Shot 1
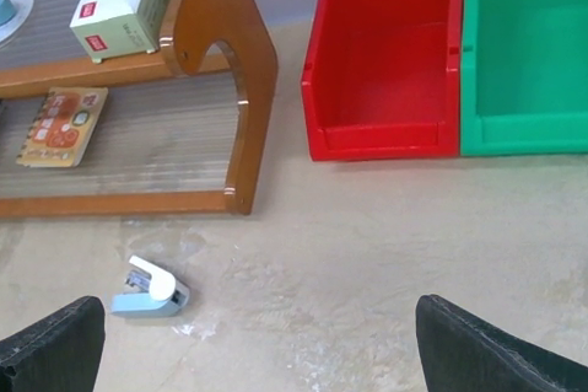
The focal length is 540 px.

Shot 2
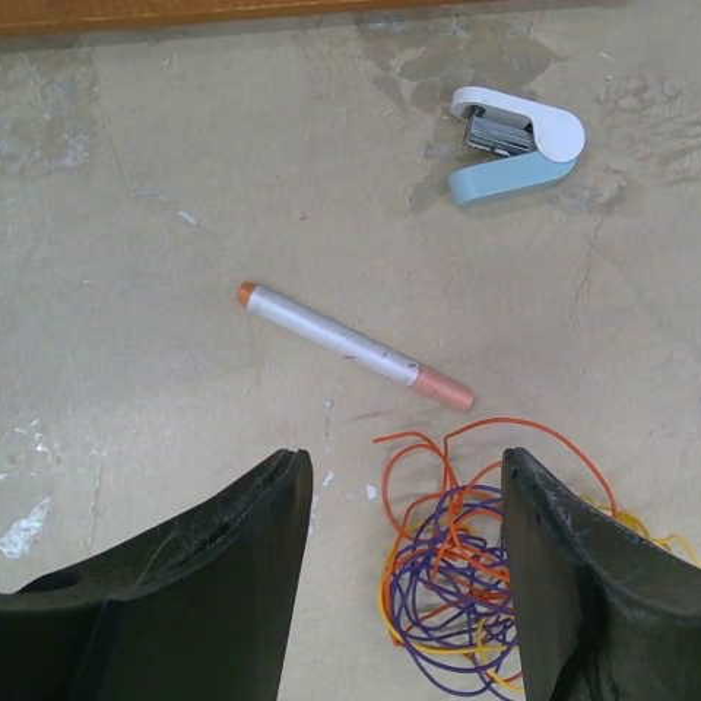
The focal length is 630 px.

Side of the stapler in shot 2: right.
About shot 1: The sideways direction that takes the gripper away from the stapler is right.
